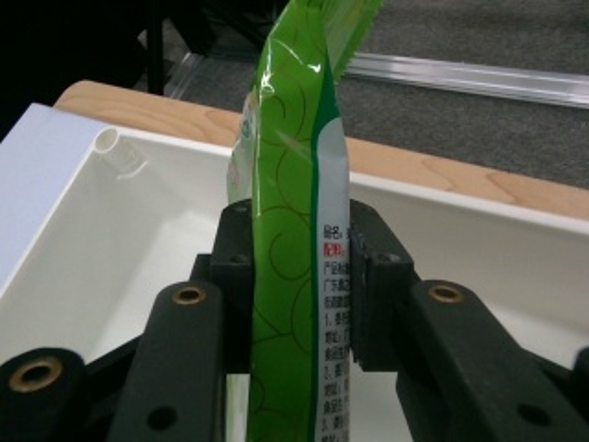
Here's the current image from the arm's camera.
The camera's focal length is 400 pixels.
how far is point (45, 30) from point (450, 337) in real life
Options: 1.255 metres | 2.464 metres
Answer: 1.255 metres
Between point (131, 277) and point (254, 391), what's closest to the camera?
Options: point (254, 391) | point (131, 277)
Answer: point (254, 391)
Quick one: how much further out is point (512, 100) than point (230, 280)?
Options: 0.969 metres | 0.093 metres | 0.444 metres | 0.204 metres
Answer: 0.969 metres
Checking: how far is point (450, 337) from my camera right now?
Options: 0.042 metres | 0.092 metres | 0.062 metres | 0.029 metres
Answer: 0.062 metres
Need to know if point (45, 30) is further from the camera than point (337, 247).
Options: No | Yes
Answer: Yes
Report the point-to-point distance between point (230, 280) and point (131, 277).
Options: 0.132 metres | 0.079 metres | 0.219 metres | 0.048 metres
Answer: 0.219 metres
